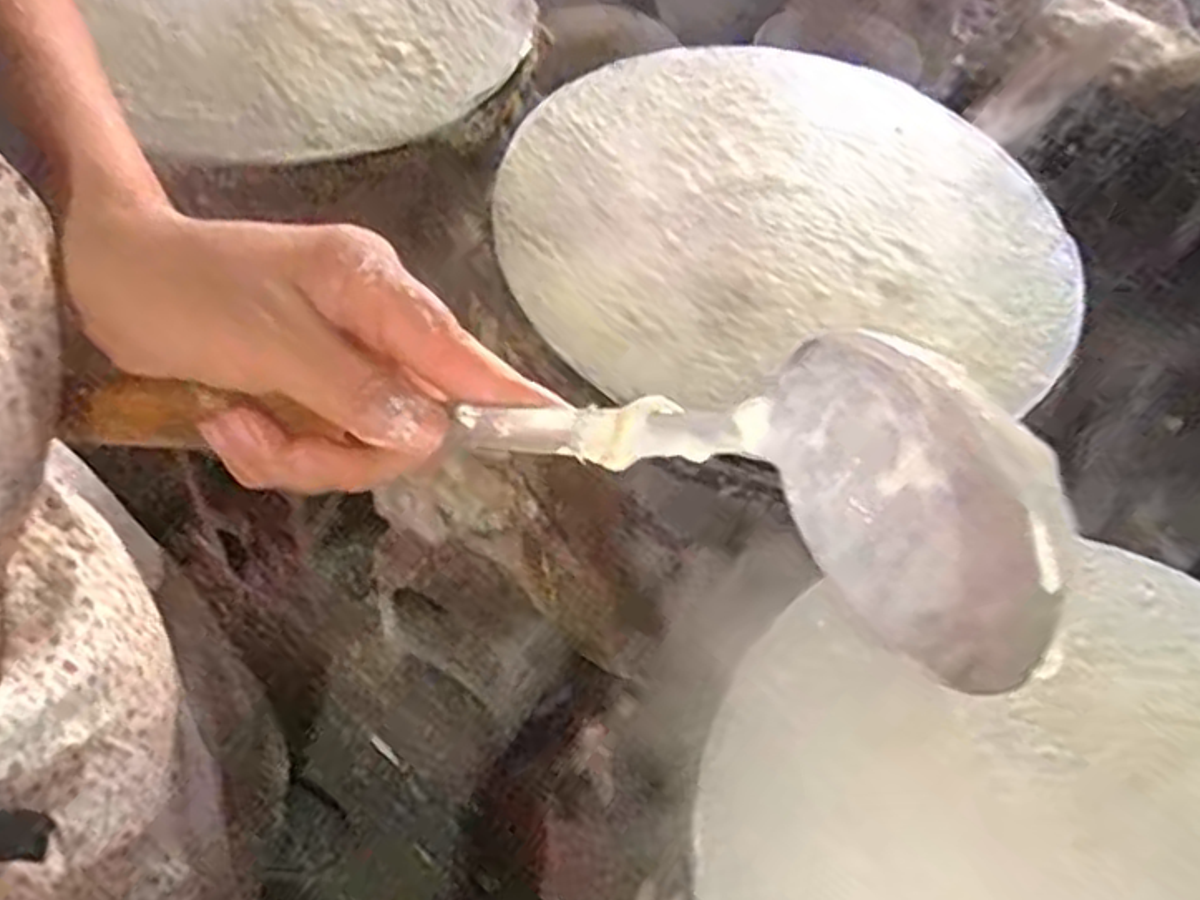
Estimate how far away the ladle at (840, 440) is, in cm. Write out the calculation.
Edges: (74, 388), (1040, 657)
True span ≈ 29.4 cm
Span in pixels = √((1040 - 74)² + (657 - 388)²) = 1003 px
Focal length ≈ 1020 px
Distance from the camera = focal length × true span / span in pixels = 1020 × 29.4 / 1003 = 29.9 cm
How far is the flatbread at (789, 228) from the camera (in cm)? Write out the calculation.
Edges: (490, 232), (1077, 247)
True span ≈ 40.8 cm
Span in pixels = √((1077 - 490)² + (247 - 232)²) = 587 px
Distance from the camera = focal length × true span / span in pixels = 1020 × 40.8 / 587 = 70.9 cm
